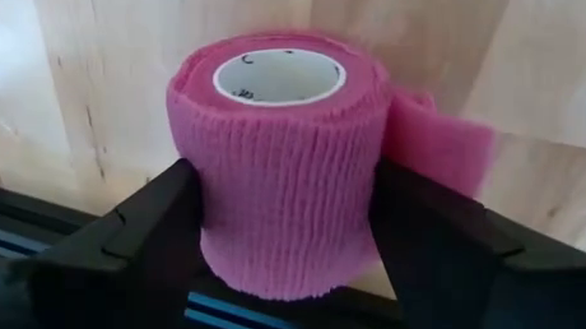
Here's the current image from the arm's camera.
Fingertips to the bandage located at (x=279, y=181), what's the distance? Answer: Roughly 2.2 centimetres.
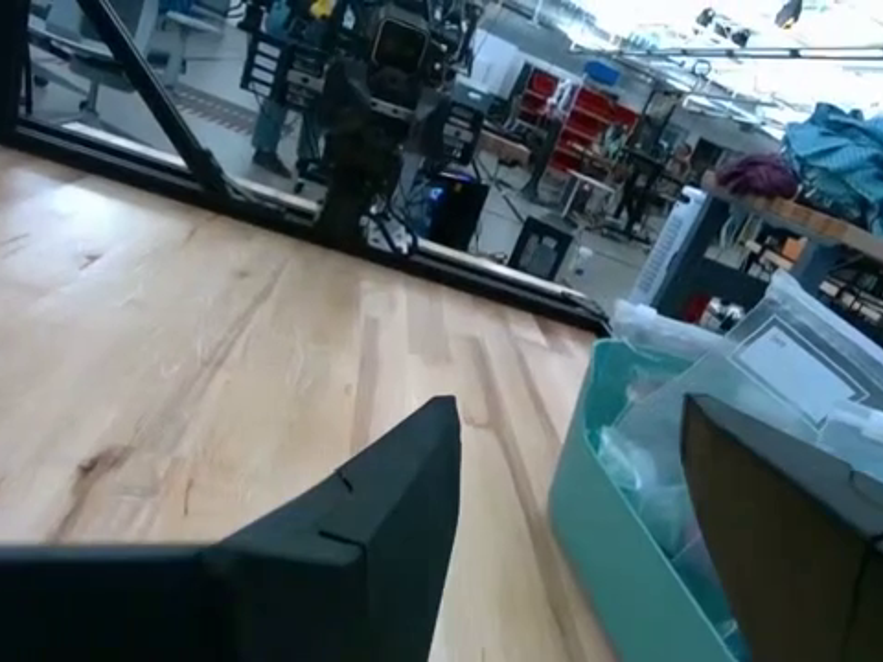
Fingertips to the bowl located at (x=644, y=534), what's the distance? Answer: Roughly 21.4 centimetres.
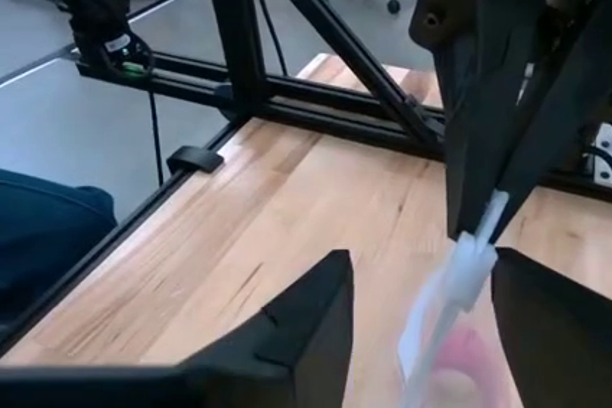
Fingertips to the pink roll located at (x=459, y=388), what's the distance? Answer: Roughly 25.3 centimetres.
